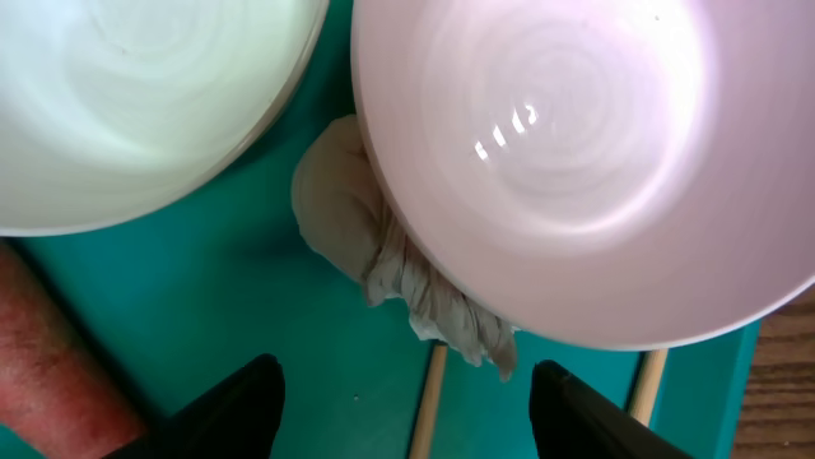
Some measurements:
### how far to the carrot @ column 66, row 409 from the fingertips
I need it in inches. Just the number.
3.8

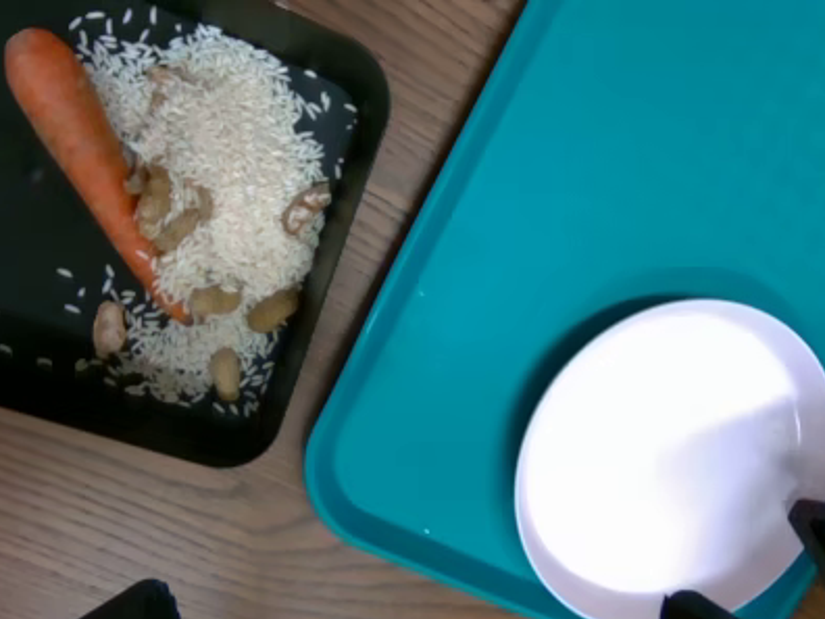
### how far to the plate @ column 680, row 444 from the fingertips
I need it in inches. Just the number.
12.1

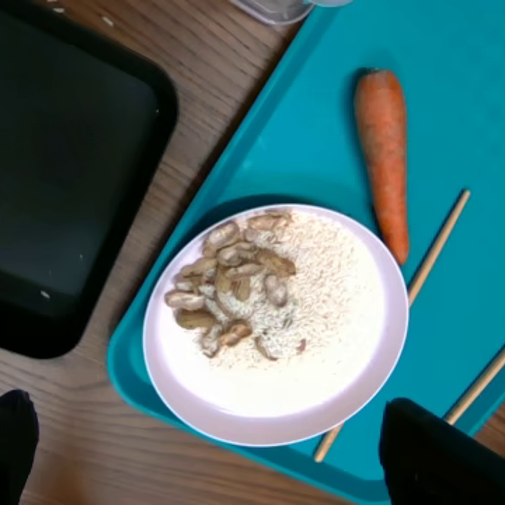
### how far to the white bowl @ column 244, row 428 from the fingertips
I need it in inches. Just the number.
10.5

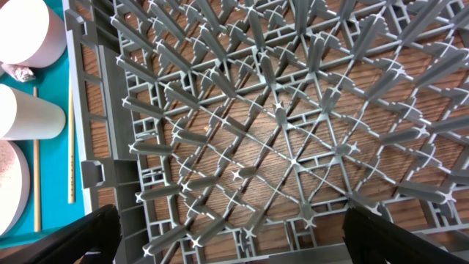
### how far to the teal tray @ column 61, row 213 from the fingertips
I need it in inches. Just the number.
15.7

